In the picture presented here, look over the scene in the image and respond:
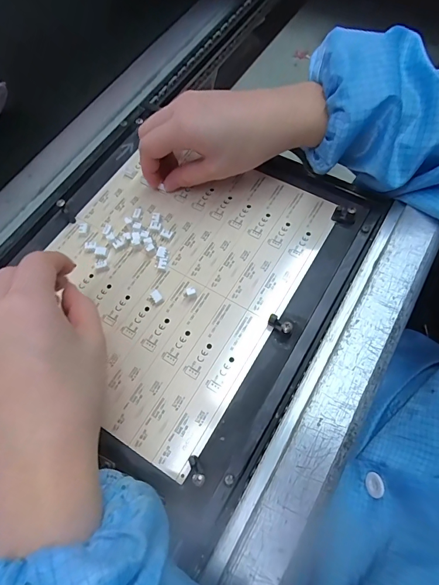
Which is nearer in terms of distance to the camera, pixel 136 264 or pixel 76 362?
pixel 76 362

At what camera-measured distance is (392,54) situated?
0.810ft

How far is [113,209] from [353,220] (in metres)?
0.22

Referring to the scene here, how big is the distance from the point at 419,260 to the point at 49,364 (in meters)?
0.27

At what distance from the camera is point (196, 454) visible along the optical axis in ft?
0.80

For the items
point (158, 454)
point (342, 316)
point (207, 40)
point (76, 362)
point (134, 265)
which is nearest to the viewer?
point (76, 362)

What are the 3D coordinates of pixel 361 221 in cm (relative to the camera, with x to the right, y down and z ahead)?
(12.6, -6.3, 31.6)

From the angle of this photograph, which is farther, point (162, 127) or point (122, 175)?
point (122, 175)

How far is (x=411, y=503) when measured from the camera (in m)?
0.27

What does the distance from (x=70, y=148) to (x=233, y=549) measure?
37.5 cm

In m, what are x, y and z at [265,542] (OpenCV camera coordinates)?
(0.027, 0.149, 0.213)

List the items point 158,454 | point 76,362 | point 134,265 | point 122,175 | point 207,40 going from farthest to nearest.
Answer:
point 207,40 > point 122,175 > point 134,265 > point 158,454 > point 76,362

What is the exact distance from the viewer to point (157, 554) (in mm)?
167

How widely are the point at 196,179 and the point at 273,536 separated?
26.6cm

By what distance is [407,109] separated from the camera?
270 mm

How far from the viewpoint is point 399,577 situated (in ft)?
0.81

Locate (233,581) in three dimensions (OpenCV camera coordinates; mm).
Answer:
(8, 167, 206)

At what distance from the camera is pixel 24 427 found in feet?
0.55

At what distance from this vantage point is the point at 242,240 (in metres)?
0.31

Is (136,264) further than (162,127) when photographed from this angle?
Yes

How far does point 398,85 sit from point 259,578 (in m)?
0.32

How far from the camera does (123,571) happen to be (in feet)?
0.47

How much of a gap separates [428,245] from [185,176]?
0.21m
